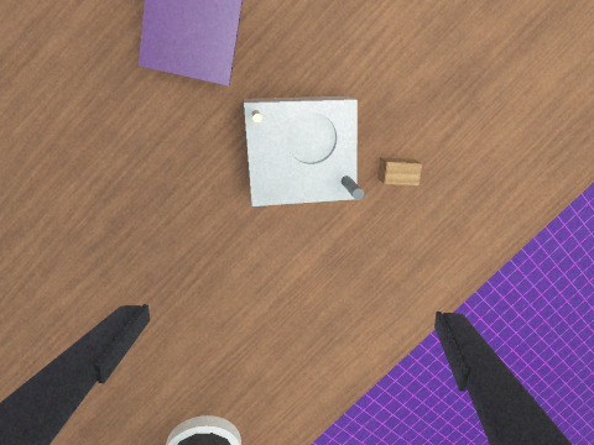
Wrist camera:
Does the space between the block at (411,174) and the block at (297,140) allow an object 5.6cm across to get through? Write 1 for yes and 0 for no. 0
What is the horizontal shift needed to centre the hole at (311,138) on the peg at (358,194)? 5.3cm
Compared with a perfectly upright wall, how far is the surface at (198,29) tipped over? 90 degrees
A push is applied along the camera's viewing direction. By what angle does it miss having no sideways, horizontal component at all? 20 degrees
